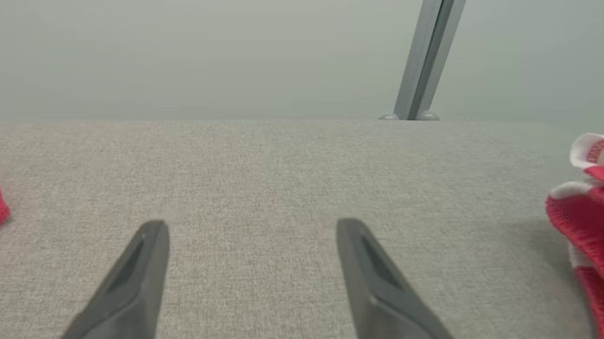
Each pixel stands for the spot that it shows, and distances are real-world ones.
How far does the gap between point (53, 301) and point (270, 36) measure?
512 mm

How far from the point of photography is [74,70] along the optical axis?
0.593m

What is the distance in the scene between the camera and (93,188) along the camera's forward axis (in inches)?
10.06

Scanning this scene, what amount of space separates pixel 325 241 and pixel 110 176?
5.85 inches

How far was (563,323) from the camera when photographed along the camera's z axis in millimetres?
203

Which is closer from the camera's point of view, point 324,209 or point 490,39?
point 324,209

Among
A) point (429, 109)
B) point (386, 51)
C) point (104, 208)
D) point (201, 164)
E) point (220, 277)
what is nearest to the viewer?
point (220, 277)

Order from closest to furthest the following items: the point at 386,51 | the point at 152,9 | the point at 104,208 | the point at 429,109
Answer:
the point at 104,208
the point at 152,9
the point at 386,51
the point at 429,109

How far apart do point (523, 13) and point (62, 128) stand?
66.3 centimetres

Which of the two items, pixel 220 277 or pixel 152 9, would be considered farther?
pixel 152 9

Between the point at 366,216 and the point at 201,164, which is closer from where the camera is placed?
the point at 366,216

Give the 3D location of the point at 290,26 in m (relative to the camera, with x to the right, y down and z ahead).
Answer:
(-0.017, -0.203, 0.619)

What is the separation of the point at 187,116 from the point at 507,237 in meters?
0.518

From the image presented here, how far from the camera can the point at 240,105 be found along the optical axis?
2.191 feet

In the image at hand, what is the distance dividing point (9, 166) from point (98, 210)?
92 mm

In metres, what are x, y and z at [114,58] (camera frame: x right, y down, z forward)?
(-0.267, -0.160, 0.595)

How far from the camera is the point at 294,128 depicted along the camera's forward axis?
0.371 m

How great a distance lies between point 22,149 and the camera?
293 millimetres

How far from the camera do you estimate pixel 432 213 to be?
267mm

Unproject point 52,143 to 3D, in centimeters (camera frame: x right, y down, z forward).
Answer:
(-18.7, -2.0, 30.4)

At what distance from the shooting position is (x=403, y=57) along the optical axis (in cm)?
67.7

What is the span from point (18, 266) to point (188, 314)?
0.092 m

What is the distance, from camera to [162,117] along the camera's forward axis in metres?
0.654
